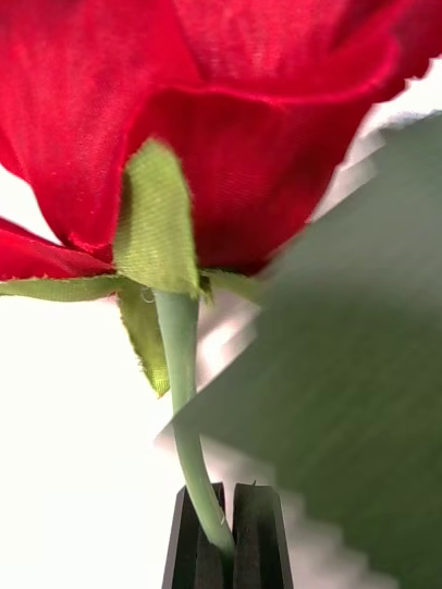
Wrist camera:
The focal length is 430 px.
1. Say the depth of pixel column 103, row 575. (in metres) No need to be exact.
0.12
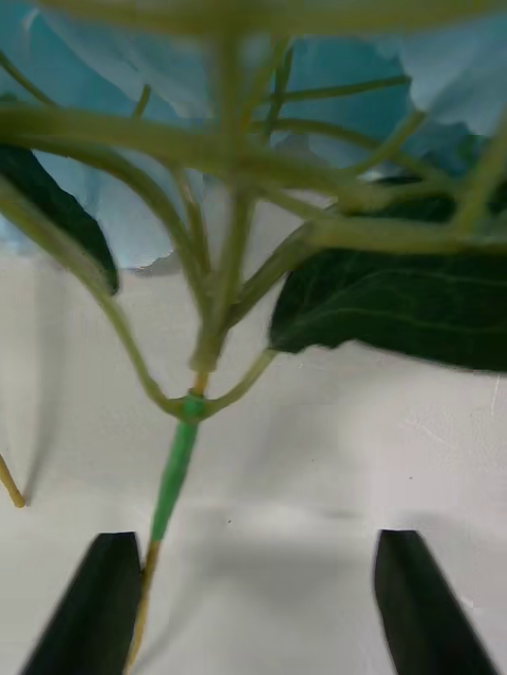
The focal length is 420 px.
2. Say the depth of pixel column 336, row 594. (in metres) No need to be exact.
0.12
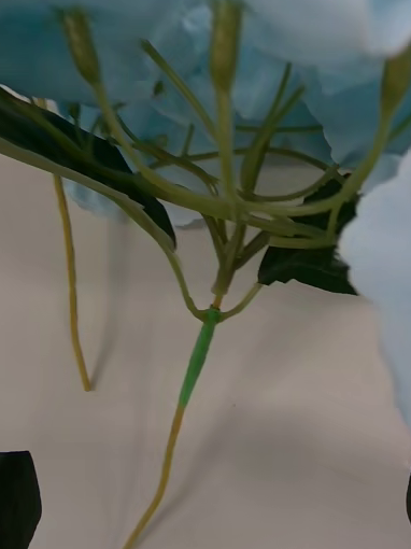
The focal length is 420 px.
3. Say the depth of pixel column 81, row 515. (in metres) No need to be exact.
0.22
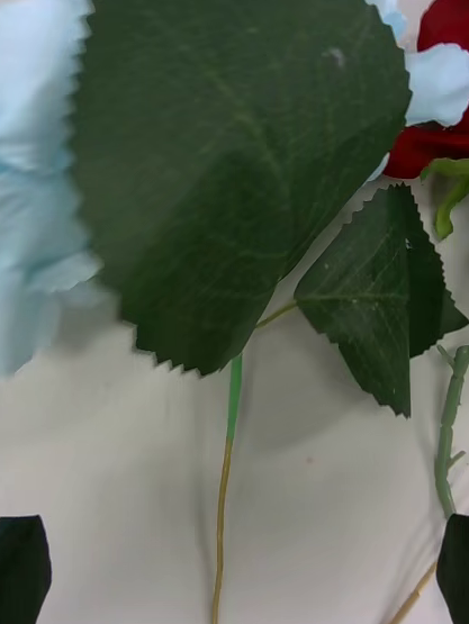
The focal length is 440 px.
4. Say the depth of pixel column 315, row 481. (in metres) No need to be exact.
0.20
